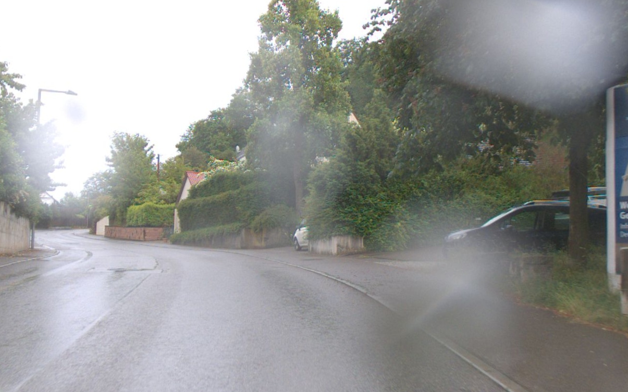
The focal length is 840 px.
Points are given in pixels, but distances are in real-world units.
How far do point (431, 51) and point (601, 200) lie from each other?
4.17 m

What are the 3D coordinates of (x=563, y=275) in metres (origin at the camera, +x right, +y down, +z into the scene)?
(4.00, 1.22, 13.82)

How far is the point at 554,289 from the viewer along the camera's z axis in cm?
1187

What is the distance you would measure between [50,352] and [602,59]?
8.16 m

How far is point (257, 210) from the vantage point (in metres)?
47.3

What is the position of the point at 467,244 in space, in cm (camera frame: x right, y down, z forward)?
(334, 102, 1860)

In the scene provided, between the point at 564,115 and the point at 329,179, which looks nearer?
the point at 564,115

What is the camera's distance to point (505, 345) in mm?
8678

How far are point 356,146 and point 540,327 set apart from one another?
21464 mm

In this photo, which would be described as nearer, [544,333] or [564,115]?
[544,333]

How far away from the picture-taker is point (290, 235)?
4563cm

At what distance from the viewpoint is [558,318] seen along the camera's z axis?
34.5 feet

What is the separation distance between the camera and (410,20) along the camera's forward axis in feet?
46.5

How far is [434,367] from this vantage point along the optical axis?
25.0ft

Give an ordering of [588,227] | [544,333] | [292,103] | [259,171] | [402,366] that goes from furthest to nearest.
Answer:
[259,171], [292,103], [588,227], [544,333], [402,366]

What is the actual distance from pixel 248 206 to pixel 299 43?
31.2 feet

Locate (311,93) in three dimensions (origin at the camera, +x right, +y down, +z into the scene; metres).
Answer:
(-0.15, -5.43, 46.59)

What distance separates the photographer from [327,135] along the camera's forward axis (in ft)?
150

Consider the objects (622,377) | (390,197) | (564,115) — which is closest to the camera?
(622,377)

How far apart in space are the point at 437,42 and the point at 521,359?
1011cm

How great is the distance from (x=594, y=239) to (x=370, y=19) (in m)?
6.28

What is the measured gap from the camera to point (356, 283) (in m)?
15.2

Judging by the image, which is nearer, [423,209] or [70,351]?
[70,351]
